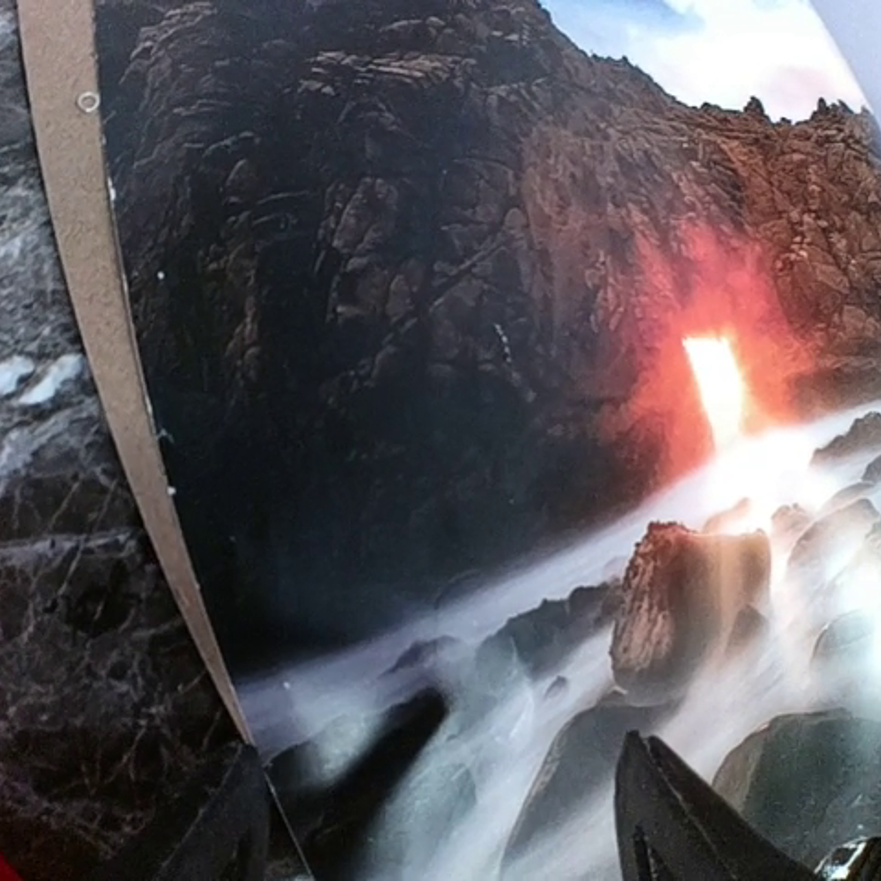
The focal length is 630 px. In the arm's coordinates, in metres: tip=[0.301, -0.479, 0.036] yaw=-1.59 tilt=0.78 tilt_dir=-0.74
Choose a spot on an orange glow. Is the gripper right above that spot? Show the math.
Orange glow: at (711, 353)
Going straight down, the gripper lands at: (387, 745)
Error right in the image ≈ 0.104 m
Error up in the image ≈ 0.089 m
Image right, in the arm's axes = (cos(yaw), sin(yaw)) = (cos(-1.59), sin(-1.59)) = (-0.019, -1.000)
Image up, in the arm's axes = (-sin(yaw), cos(yaw)) = (1.000, -0.019)
Move = error right * image right + error up * image up = 0.104 * (-0.019, -1.000) + 0.089 * (1.000, -0.019) = (0.087, -0.106) m
New position = tip + move = (0.301, -0.479) + (0.087, -0.106) = (0.388, -0.585) m
Length of the move = sqrt(0.087^2 + (-0.106)^2) = 0.137 m
Lined up (within 0.02 m)? 0.137 >= 0.02, so no
